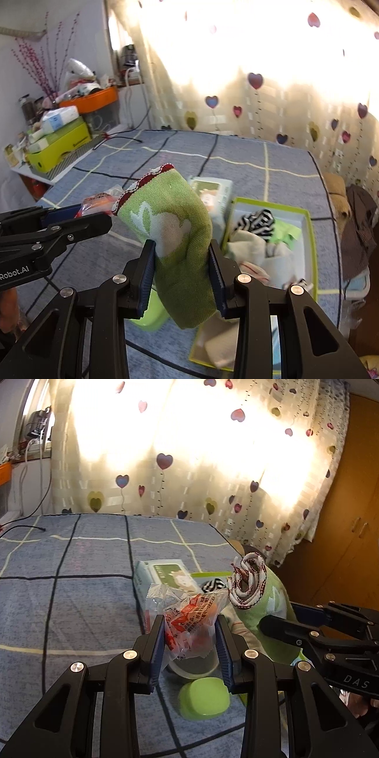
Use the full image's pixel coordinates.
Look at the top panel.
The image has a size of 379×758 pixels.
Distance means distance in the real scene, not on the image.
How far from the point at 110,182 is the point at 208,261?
415 mm

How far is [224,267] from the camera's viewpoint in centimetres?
8.6

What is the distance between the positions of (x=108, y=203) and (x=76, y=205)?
0.04 metres

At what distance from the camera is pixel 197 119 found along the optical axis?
62.8cm

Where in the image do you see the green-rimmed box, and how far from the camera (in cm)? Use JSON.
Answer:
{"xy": [310, 233], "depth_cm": 25.8}

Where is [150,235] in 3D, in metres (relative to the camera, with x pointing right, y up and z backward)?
(-0.024, -0.029, -0.107)

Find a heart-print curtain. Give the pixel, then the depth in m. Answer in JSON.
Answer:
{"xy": [282, 87], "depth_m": 0.477}

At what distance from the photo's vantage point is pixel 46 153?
1.655 ft

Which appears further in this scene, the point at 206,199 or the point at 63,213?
the point at 206,199

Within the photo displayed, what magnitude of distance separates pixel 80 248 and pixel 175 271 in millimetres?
284

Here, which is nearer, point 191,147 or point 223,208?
point 223,208

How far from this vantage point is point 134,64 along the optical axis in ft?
2.15

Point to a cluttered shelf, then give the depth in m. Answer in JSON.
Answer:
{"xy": [63, 137], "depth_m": 0.570}

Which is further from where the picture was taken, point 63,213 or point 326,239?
point 326,239

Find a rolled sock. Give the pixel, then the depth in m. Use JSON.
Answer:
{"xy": [180, 248], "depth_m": 0.104}

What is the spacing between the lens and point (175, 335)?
0.595 feet

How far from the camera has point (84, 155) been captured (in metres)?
0.62

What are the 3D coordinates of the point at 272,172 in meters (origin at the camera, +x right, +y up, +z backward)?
(0.218, 0.046, -0.436)

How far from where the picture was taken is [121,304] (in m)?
0.06

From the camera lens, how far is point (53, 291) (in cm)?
21.5

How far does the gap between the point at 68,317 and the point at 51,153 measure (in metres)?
0.71
